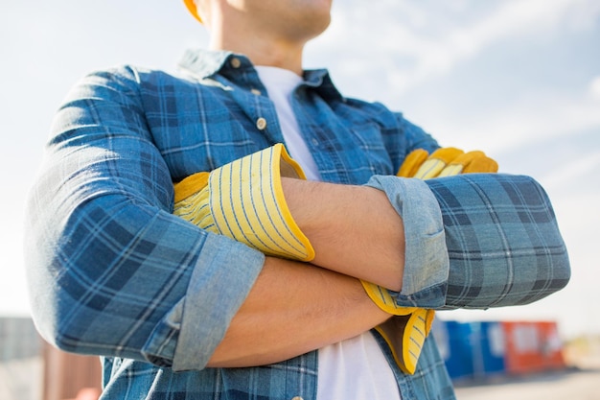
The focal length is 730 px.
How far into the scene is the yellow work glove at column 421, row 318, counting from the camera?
about 73 centimetres
